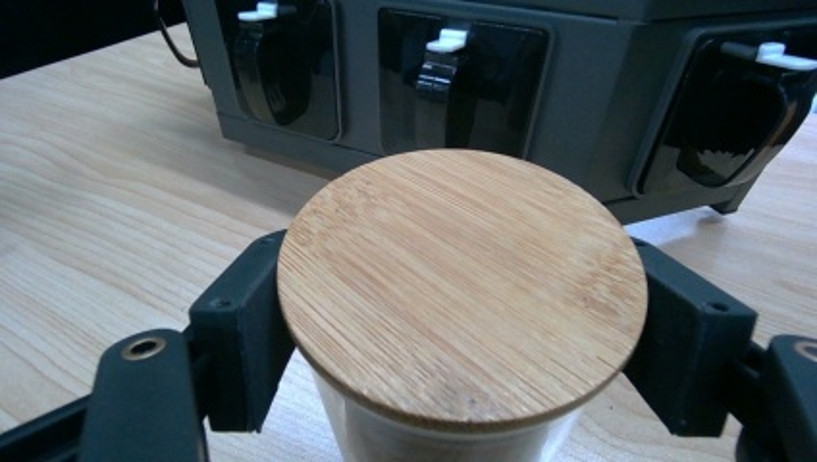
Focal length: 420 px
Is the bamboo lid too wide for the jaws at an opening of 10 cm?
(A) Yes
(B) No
(B)
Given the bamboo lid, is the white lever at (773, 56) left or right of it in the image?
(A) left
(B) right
(B)
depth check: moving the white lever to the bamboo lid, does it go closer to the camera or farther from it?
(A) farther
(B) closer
(B)
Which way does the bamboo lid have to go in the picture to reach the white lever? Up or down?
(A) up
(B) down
(A)
